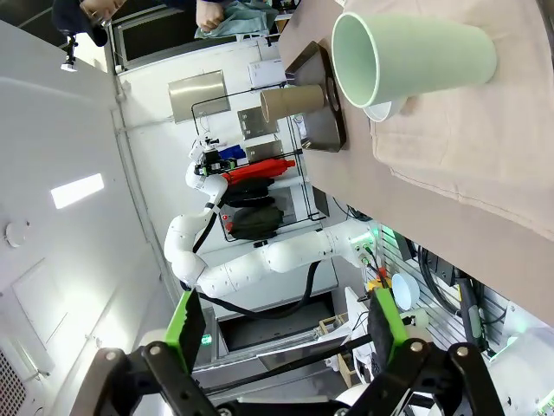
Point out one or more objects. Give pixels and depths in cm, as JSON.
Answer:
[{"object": "pale green cup", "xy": [415, 52], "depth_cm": 21.0}]

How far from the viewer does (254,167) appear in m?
4.17

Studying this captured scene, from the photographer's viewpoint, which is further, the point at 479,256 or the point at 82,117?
the point at 82,117

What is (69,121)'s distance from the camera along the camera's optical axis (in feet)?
7.99

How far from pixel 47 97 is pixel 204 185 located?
2.10 metres

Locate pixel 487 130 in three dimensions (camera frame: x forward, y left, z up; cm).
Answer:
(28.3, -22.7, 9.3)

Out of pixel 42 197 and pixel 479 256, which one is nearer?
pixel 479 256

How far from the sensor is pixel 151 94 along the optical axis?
390.0 cm

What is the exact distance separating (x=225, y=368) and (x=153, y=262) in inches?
72.01

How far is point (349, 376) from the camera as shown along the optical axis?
111.71 inches

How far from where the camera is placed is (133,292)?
3.27 metres

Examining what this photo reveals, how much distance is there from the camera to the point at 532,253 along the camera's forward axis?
0.27 meters

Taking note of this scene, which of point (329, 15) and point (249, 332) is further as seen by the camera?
point (249, 332)

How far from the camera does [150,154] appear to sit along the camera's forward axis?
408.2cm

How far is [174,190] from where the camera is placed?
13.957 feet

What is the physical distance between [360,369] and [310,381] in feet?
7.60

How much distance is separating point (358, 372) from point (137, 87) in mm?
4282

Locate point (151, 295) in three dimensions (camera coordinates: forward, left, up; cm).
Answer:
(376.6, 168.6, -104.3)
